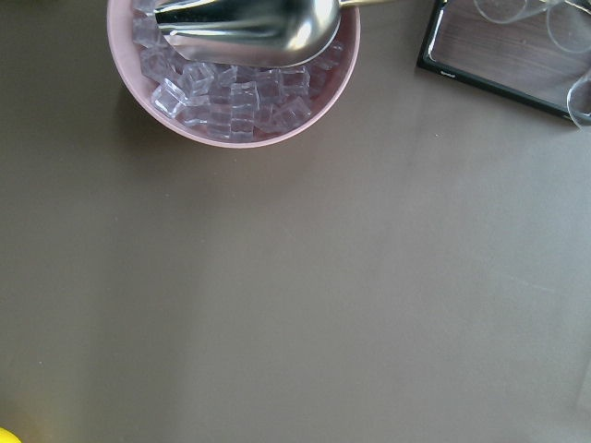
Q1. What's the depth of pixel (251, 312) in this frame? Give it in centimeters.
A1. 43.4 cm

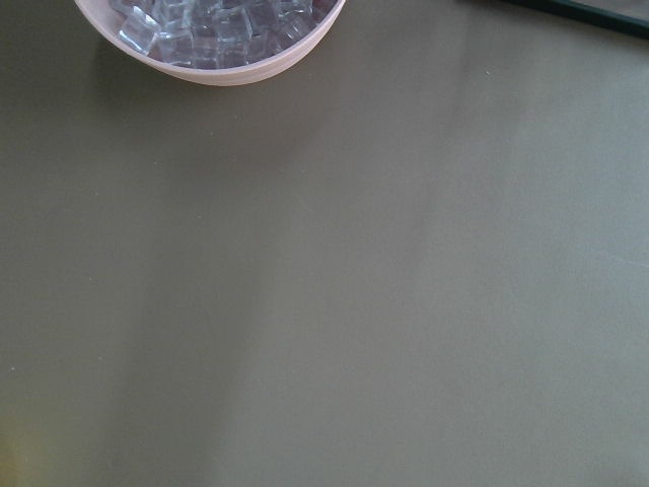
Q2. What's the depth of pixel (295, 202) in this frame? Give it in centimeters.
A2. 38.2 cm

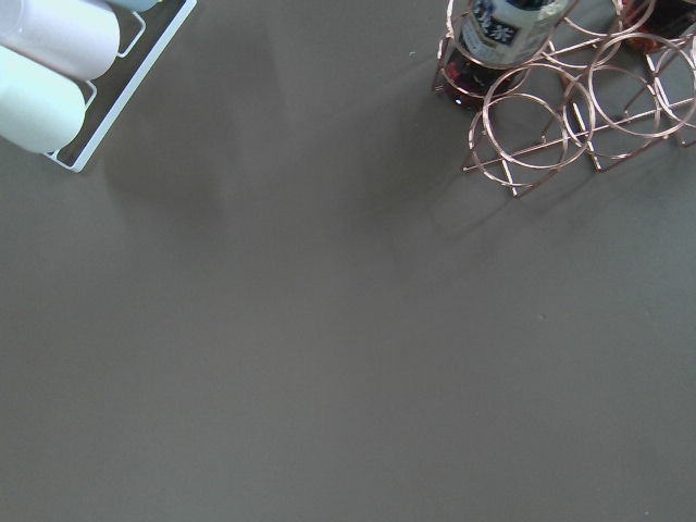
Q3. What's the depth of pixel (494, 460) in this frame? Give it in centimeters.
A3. 47.8 cm

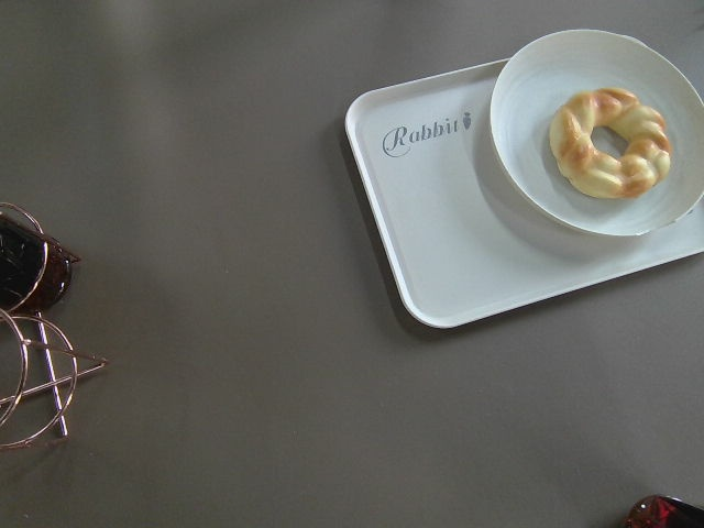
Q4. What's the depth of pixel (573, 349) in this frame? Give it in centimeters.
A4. 41.2 cm

